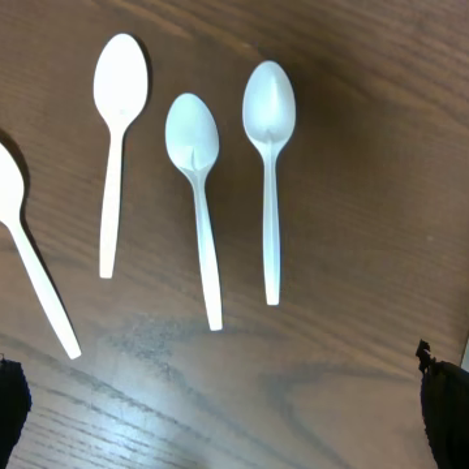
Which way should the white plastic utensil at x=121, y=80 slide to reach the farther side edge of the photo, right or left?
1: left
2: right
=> 2: right
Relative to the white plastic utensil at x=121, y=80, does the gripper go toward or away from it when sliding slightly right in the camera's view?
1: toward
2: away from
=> 2: away from
